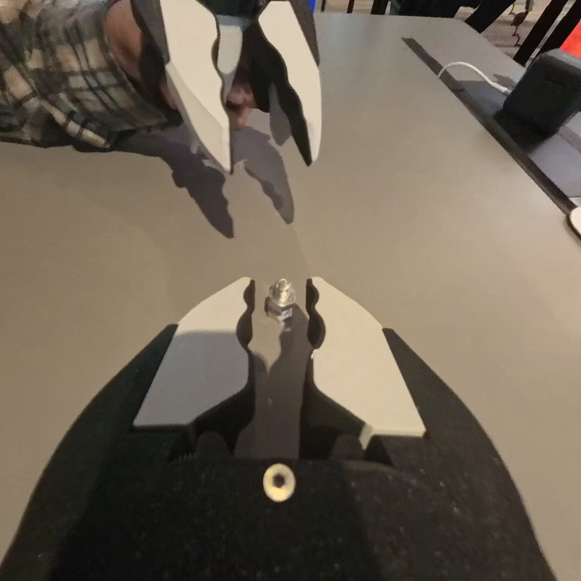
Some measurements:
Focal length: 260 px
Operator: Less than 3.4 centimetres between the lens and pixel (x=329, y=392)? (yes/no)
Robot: No
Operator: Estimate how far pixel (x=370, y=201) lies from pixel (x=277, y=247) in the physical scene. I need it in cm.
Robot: The distance is about 11.0 centimetres.
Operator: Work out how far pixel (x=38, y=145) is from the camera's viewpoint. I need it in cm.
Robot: Pixel (x=38, y=145) sits about 26.0 centimetres away.
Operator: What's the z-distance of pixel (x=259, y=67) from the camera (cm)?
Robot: Its depth is about 18.2 centimetres.
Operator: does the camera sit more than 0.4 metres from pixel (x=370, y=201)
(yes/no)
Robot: No
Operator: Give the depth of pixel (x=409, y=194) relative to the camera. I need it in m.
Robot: Around 0.273 metres.
